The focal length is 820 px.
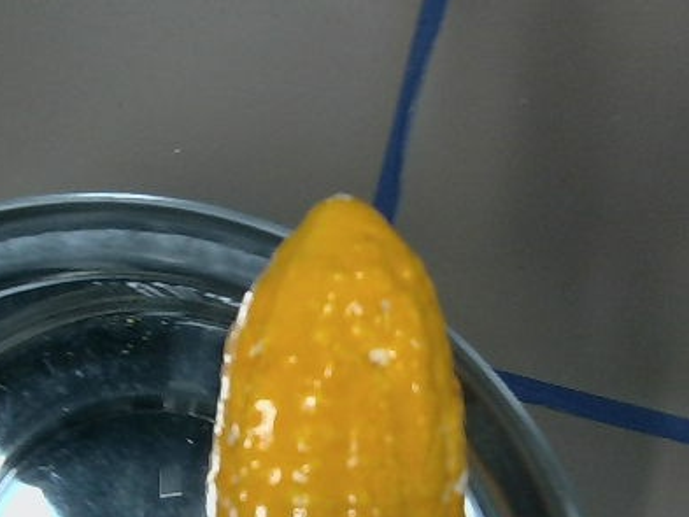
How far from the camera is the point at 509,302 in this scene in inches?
12.30

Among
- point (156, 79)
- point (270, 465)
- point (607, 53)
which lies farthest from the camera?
point (607, 53)

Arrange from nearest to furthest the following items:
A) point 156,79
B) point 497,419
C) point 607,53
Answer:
point 497,419 → point 156,79 → point 607,53

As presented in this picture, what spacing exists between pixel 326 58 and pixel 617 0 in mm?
111

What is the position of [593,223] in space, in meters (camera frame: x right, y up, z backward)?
(0.093, 0.013, -0.317)

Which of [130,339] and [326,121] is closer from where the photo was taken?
[130,339]

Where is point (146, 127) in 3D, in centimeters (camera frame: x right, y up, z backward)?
(-7.3, 4.8, -29.9)

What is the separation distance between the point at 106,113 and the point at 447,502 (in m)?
0.223

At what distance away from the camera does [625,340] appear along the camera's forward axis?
0.316m

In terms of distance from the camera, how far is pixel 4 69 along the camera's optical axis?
29.3cm

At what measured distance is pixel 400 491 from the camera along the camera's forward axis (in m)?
0.117

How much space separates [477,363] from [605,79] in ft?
0.532

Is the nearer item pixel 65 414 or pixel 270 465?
pixel 270 465

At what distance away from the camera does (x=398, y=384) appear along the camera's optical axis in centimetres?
12.1

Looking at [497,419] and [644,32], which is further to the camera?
[644,32]

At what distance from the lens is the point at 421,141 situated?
1.021 feet

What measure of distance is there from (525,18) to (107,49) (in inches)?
6.09

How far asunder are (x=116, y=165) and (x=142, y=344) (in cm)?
8.0

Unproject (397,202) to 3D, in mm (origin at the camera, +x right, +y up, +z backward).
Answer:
(19, 21, -309)

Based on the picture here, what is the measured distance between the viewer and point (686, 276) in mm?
320

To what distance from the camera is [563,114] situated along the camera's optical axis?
317mm

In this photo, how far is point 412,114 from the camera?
31.1 cm
